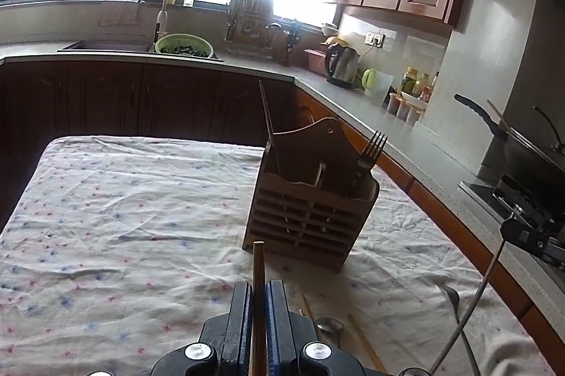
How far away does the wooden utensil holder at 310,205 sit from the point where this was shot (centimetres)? Looks like 39 cm.
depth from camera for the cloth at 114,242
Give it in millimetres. 382 mm or so.
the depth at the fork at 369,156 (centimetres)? Depth: 41 cm.
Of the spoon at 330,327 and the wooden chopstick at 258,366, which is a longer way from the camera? The spoon, it's more distant.
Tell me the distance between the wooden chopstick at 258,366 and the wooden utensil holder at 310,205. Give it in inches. Best guess: 12 in.
